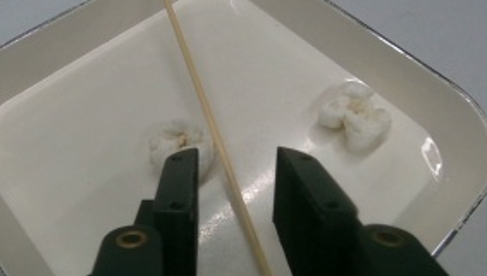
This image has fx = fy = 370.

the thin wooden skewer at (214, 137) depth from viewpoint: 14.0 cm
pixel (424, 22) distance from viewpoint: 18.8 cm
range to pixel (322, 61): 16.4 cm
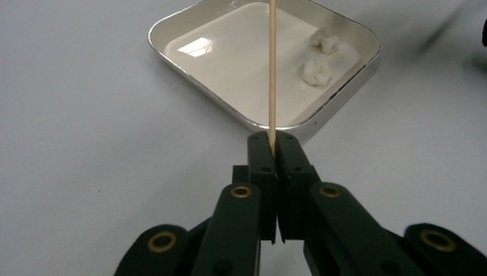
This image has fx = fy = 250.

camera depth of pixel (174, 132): 16.6 cm
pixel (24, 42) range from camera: 21.2 cm
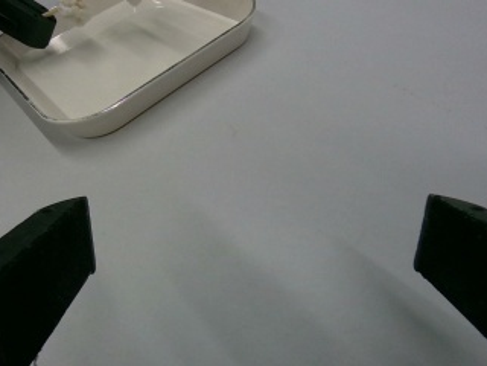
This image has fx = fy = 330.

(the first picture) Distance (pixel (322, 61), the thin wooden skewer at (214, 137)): 5.9 cm
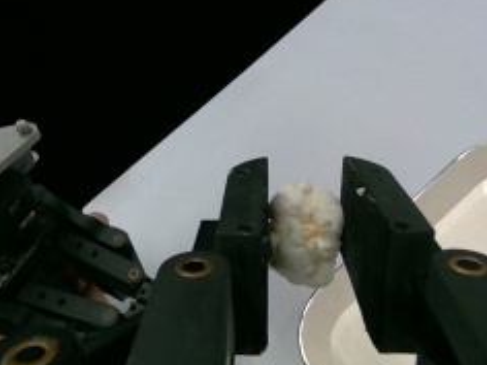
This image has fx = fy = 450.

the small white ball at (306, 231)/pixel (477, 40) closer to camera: the small white ball at (306, 231)
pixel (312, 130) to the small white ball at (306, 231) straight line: 27.1 cm
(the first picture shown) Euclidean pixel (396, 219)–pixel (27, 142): 13.4 cm
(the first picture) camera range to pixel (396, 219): 13.1 cm
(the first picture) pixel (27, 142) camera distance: 13.0 cm
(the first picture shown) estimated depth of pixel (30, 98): 14.0 cm
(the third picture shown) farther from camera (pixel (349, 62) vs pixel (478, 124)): pixel (349, 62)
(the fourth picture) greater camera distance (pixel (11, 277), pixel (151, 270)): pixel (151, 270)
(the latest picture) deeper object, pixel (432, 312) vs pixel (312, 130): pixel (312, 130)
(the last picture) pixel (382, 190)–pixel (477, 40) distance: 27.7 cm
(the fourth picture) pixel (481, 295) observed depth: 6.1 cm
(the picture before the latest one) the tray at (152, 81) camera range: 16.9 cm
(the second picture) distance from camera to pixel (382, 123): 17.9 cm
